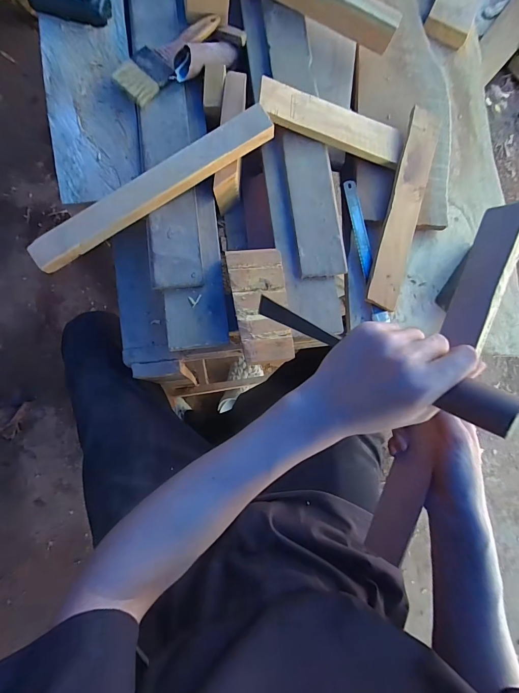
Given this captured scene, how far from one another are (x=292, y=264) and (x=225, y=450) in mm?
277

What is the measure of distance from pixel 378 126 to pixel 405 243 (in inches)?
7.26

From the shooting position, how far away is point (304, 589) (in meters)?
0.367

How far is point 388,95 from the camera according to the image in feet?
1.815

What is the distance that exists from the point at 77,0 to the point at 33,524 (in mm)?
1216

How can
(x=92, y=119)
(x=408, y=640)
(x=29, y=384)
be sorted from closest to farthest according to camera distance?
(x=408, y=640) < (x=92, y=119) < (x=29, y=384)

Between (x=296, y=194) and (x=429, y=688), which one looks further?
(x=296, y=194)

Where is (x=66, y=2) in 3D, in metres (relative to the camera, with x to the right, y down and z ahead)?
(-0.266, -0.475, 0.464)

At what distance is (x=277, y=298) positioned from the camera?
1.401 ft

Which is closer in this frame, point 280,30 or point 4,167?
point 280,30

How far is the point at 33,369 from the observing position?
41.32 inches

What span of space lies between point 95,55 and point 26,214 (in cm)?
81.3

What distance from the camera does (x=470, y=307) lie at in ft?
1.229

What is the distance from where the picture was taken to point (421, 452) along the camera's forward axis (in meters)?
0.362

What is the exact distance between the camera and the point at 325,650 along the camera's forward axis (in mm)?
298

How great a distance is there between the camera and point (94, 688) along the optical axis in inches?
8.82

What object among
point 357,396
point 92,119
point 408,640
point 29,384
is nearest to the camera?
point 357,396

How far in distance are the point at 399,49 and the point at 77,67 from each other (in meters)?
0.512

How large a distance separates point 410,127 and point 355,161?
8.9cm

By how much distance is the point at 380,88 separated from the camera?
55.6cm

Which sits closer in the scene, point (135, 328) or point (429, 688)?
point (429, 688)

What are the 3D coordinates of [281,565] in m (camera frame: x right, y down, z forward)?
(0.025, 0.247, 0.379)

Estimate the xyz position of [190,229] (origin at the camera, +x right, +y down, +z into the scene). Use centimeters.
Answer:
(-9.3, -15.7, 45.0)
